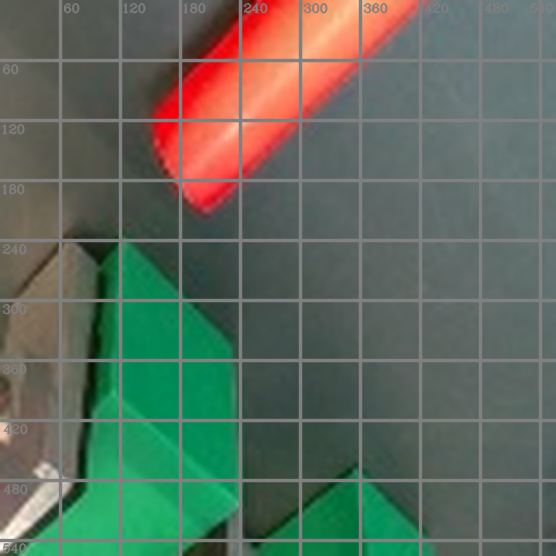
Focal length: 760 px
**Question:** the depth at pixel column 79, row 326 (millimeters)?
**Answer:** 129mm

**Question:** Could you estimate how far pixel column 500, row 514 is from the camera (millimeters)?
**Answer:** 190mm

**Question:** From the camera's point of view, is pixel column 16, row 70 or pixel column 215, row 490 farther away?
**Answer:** pixel column 215, row 490

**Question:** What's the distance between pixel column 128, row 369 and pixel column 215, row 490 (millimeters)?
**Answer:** 25mm

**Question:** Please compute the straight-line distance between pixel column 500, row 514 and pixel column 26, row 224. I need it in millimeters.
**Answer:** 123mm

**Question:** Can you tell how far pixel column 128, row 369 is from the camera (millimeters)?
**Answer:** 129mm

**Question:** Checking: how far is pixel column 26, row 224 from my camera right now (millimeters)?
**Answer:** 136mm

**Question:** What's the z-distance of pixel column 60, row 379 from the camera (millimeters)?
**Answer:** 120mm

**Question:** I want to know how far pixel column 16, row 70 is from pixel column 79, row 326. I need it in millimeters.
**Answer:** 35mm

